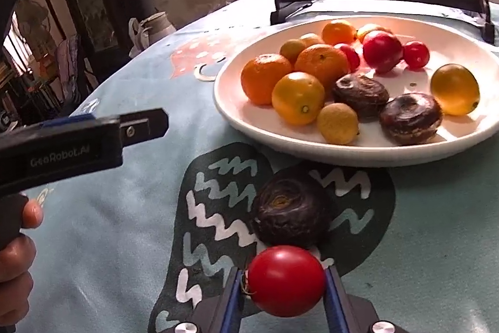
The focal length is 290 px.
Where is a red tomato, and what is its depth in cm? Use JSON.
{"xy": [286, 281], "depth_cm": 10.6}
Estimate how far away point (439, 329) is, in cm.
10.8
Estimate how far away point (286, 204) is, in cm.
14.9
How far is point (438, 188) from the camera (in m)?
0.154
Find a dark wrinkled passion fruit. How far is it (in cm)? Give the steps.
Location: (292, 210)
Edge pixels: (264, 243), (319, 184)
Size in the image = sqrt((319 - 264)^2 + (243 - 184)^2) = 81 px
Actual size: about 4.3 cm
Distance = focal length * actual size / size in the image = 290 * 4.3 / 81 = 15.4 cm
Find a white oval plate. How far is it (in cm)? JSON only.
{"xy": [494, 116], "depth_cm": 14.5}
